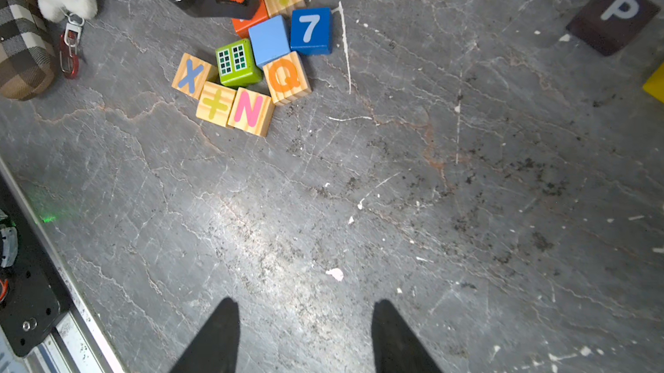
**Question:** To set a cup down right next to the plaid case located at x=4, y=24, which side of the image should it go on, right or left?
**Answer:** Left

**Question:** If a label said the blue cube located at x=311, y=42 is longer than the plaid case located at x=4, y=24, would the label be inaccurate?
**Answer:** Yes

